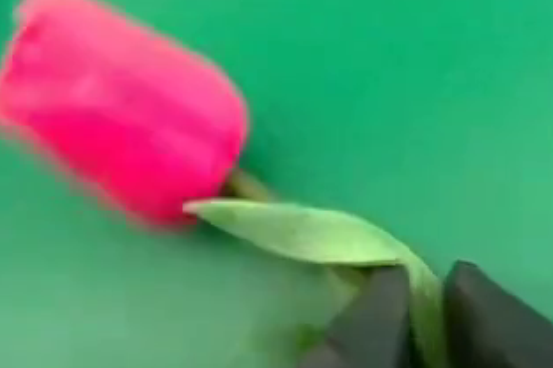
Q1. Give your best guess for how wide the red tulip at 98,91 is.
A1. The red tulip at 98,91: about 2.7 cm.

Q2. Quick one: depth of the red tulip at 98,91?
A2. Maybe 9.0 cm.

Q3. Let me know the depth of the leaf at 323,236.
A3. It's roughly 9.8 cm from the lens.

